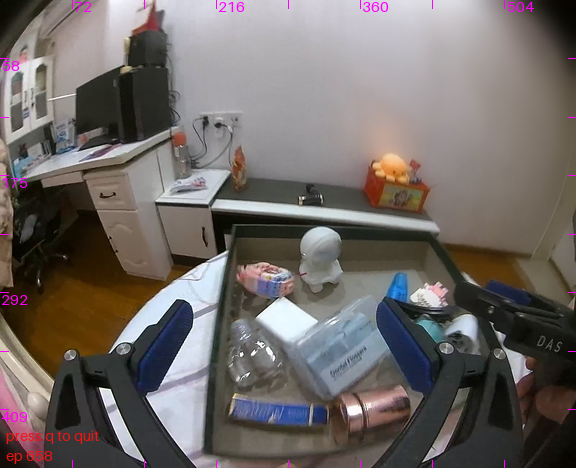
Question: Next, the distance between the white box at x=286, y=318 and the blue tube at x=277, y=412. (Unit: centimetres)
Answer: around 8.8 centimetres

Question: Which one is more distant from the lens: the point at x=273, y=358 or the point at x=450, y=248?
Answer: the point at x=450, y=248

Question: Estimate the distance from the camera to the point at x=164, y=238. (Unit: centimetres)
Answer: around 109.2 centimetres

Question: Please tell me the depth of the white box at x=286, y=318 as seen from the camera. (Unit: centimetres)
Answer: around 19.6 centimetres

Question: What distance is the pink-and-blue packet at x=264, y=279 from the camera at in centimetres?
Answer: around 22.0 centimetres

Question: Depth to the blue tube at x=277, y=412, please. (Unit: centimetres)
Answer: around 13.2 centimetres

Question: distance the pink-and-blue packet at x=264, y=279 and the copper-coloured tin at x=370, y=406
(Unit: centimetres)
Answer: around 15.4 centimetres

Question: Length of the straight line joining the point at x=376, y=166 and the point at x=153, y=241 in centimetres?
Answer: around 120.4 centimetres

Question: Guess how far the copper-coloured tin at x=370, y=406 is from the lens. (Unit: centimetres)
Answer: around 11.2 centimetres

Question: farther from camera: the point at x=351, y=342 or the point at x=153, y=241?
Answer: the point at x=153, y=241

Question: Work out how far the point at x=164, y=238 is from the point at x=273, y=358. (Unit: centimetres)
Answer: around 112.4 centimetres

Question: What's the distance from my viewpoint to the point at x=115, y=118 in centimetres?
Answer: around 86.2 centimetres

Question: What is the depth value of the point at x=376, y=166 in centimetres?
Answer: around 104.1 centimetres

